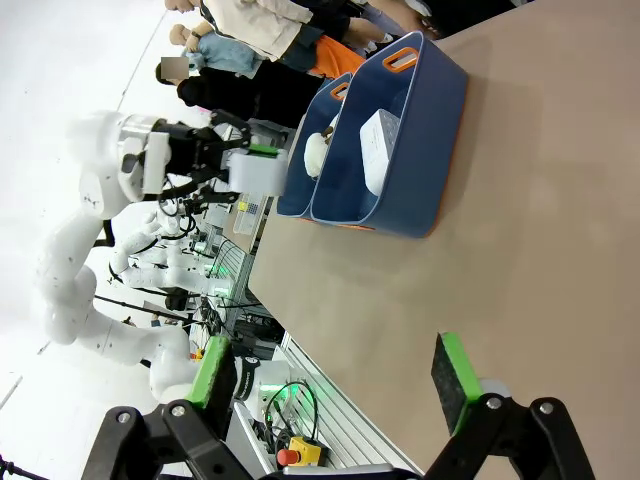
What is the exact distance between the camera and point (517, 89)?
1.174 feet

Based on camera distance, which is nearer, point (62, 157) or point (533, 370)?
point (533, 370)

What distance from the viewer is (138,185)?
451 mm

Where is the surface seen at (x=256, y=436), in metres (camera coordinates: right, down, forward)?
(-0.205, 0.599, 1.033)

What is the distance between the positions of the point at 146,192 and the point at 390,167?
30.0 centimetres

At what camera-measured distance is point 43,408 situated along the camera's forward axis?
3058 millimetres

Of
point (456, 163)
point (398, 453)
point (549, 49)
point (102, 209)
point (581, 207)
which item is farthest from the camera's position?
point (398, 453)

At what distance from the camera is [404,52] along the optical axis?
1.562 feet

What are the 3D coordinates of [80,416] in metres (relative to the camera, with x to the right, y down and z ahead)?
(-2.888, 2.029, 3.341)

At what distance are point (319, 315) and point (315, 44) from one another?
1695mm

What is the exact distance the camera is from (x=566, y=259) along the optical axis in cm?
26.6

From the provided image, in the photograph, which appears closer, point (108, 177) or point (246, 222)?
point (108, 177)

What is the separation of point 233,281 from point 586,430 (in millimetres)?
2046

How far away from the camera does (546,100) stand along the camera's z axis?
316 mm

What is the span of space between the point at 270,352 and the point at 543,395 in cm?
212.5

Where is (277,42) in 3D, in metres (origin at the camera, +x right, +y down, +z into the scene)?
(-0.234, -1.098, 1.727)

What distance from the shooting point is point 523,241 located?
314mm

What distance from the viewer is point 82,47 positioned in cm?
420.3

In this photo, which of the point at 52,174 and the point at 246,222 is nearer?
the point at 246,222

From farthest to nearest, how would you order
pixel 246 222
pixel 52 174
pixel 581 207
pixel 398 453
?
pixel 52 174 > pixel 246 222 > pixel 398 453 > pixel 581 207

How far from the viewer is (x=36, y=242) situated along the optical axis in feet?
13.555

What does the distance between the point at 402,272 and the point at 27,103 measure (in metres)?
6.083

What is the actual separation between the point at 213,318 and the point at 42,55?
5307 millimetres
